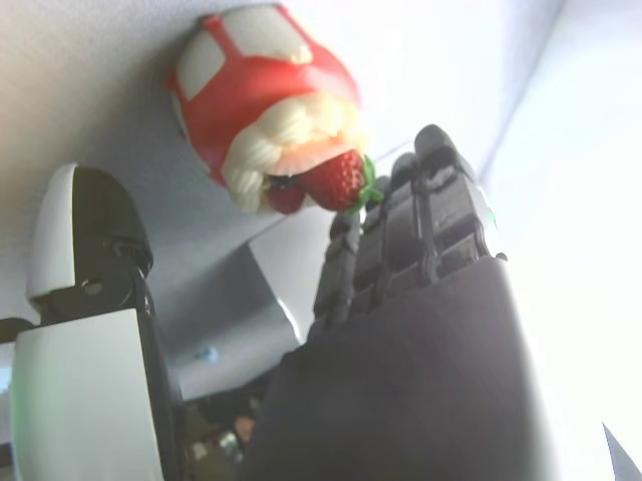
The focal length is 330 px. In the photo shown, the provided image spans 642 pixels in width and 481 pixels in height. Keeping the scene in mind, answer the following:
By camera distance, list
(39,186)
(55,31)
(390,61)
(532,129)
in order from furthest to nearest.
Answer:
(532,129), (390,61), (39,186), (55,31)

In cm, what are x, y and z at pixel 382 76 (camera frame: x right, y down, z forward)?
(2.1, -9.6, 17.6)

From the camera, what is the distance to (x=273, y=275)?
0.226 m

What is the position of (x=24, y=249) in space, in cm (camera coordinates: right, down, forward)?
(-14.0, -0.3, 14.2)

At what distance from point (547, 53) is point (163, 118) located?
26.6cm

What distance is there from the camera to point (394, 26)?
15.3 cm

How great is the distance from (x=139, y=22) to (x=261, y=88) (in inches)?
1.72

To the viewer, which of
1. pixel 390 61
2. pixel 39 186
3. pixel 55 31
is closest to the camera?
pixel 55 31

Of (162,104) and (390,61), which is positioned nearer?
(162,104)

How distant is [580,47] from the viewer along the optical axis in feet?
0.720

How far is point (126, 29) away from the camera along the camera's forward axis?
0.317 ft

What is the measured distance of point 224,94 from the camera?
9.6 centimetres

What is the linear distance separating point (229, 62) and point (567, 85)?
0.259 meters

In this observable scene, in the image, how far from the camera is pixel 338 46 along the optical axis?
0.479 feet

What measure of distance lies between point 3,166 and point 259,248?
140 mm

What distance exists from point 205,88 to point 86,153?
60 mm

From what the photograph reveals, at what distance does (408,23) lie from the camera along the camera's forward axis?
157 millimetres

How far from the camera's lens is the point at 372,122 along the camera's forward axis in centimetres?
20.2

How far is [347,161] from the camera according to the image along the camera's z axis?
11.2cm

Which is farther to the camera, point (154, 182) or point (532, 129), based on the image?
point (532, 129)

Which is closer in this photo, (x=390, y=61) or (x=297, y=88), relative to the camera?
(x=297, y=88)

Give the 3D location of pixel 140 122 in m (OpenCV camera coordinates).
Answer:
(-0.076, -0.050, 0.123)

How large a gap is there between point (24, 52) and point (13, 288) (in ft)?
0.407
